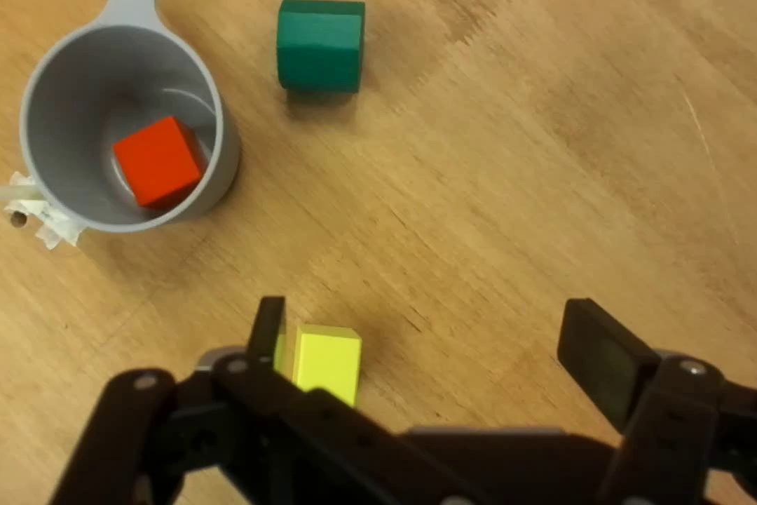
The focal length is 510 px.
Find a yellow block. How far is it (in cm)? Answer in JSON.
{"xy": [328, 361], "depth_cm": 23.4}
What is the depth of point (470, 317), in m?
0.261
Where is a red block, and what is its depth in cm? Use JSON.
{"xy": [157, 161], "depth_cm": 23.6}
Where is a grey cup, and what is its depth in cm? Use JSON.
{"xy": [75, 87], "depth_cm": 23.2}
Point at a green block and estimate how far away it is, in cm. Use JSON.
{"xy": [320, 49], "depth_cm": 22.5}
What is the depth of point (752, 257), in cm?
25.1
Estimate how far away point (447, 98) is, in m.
0.259
